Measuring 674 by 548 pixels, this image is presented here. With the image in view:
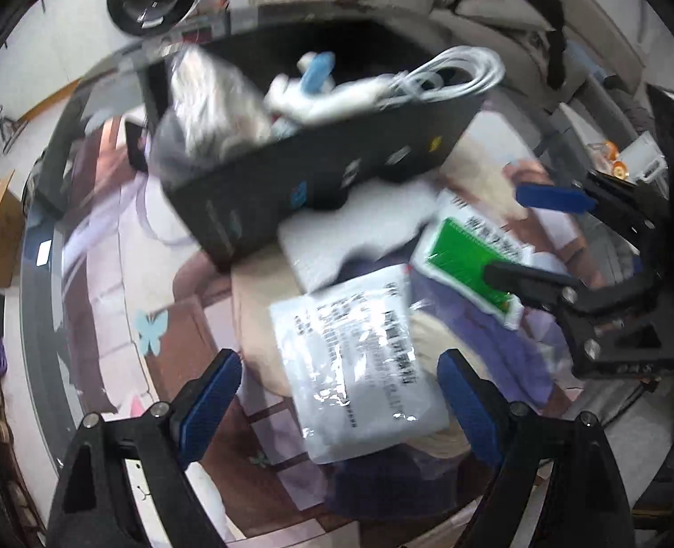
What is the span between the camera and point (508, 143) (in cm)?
22.1

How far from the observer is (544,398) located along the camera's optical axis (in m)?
0.14

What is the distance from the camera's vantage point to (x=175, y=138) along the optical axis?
7.8 cm

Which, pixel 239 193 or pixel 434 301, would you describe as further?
pixel 434 301

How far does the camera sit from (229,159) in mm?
77

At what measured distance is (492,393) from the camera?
7.3 centimetres

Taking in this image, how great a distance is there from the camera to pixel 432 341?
0.419ft

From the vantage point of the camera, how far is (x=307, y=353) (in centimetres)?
12.0

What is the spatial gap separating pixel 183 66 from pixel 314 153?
3.84 inches

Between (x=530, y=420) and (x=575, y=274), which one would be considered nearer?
(x=530, y=420)

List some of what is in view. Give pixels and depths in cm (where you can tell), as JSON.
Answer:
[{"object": "coiled white cable", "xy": [450, 75]}, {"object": "black rectangular storage box", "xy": [324, 176], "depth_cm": 11.8}]

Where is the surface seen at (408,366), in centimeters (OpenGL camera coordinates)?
(3.1, -4.1, -11.4)

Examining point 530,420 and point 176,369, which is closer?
point 530,420

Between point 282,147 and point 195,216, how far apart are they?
0.04 metres

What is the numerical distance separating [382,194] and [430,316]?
0.07 m

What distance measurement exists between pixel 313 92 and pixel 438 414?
0.550ft

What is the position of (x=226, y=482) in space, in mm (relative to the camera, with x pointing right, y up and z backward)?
(-58, -107, -103)

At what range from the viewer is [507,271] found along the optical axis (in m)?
0.12
